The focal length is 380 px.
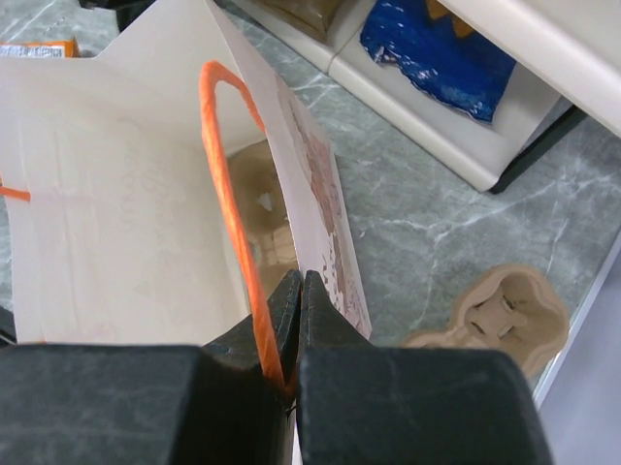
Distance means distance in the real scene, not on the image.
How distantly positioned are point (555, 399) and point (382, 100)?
15.99 inches

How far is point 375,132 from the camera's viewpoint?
450 millimetres

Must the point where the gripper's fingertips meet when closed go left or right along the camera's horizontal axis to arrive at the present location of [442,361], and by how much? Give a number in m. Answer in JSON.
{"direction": "right", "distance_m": 0.016}

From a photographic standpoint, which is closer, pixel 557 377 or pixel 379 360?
pixel 379 360

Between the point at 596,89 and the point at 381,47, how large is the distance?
0.232 meters

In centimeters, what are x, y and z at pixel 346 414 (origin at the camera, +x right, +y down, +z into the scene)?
(0.2, 1.5, 3.0)

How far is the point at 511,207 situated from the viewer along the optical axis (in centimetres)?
44.8

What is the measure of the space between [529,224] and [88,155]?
447 mm

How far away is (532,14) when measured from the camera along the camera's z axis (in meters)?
0.222

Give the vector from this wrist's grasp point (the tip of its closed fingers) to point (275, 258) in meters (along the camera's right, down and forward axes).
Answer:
(-0.036, 0.009, 0.222)

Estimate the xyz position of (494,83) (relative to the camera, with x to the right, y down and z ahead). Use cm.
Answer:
(18.3, -15.2, 39.3)

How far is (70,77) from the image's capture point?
8.66 inches

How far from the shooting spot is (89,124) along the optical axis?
23.5 centimetres

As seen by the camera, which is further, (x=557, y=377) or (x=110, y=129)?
(x=557, y=377)

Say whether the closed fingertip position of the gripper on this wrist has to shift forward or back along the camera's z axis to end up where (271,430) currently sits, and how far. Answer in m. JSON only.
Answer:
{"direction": "back", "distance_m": 0.084}

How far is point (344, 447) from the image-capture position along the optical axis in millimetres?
29

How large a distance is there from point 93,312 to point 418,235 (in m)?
0.337

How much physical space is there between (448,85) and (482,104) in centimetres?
4.0

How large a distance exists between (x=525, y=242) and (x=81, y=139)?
44.9 cm

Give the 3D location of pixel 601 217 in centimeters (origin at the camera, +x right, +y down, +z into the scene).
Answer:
(33.8, -1.5, 45.0)

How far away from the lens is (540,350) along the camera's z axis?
1.254ft

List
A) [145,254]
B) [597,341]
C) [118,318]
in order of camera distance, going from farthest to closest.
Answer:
[597,341] > [145,254] > [118,318]

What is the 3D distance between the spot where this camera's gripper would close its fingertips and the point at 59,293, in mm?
148

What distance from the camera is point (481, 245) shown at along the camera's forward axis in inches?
17.51

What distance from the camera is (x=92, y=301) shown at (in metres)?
0.218

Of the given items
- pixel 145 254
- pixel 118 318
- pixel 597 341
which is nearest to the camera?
pixel 118 318

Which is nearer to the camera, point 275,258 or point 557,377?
point 275,258
